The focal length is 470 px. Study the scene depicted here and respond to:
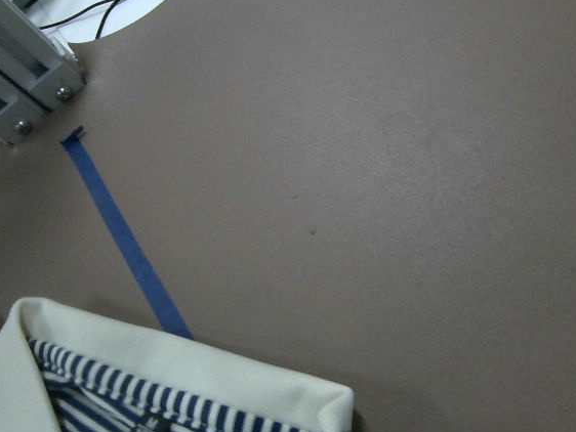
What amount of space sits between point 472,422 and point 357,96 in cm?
15.2

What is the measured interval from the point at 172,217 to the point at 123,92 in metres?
0.107

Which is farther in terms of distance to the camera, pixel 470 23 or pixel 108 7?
pixel 108 7

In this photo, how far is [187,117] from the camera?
0.888ft

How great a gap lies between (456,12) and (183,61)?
0.160m

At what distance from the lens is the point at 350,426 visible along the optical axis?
0.547 ft

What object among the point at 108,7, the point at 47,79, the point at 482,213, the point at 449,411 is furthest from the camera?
the point at 108,7

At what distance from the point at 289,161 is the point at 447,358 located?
115 millimetres

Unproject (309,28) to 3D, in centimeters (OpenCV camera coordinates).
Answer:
(1.2, -10.8, 26.9)

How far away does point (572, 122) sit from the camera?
19.2cm

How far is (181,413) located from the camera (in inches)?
7.33

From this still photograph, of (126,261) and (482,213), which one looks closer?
(482,213)

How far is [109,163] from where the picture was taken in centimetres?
27.6

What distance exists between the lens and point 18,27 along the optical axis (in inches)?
10.37

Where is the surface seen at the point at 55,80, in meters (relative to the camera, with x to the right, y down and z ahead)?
(-0.142, -0.083, 0.291)

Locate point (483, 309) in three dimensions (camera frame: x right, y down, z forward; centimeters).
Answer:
(7.1, 3.4, 17.3)

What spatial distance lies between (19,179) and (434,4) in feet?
0.863

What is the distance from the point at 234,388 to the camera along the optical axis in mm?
182

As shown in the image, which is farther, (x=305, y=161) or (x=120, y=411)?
(x=305, y=161)

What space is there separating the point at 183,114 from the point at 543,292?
20.3 cm

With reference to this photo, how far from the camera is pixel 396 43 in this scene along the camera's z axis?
0.242m

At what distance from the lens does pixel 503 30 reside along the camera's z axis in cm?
22.3

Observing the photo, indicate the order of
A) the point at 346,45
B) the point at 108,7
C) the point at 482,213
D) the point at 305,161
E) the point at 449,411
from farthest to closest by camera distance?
the point at 108,7 → the point at 346,45 → the point at 305,161 → the point at 482,213 → the point at 449,411
